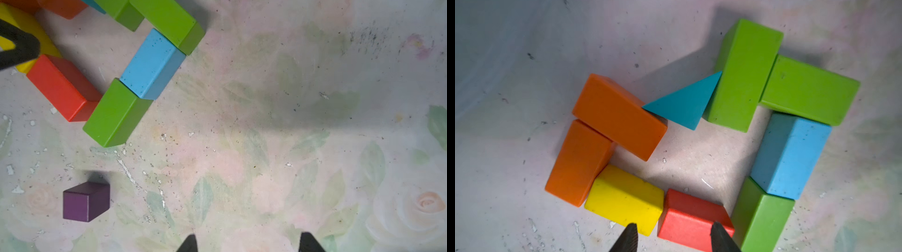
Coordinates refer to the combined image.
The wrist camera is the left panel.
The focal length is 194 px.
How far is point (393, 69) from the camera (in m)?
0.203
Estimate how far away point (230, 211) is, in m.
0.226
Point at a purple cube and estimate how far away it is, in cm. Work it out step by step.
Position in the image: (86, 201)
Opposite edges: (86, 182), (86, 222)
Apparent size = 222 − 182 = 40 px
Real size ≈ 4.1 cm
Depth = focal length × real size / apparent size = 194 × 4.1 / 40 = 19.9 cm
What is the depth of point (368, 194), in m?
0.216
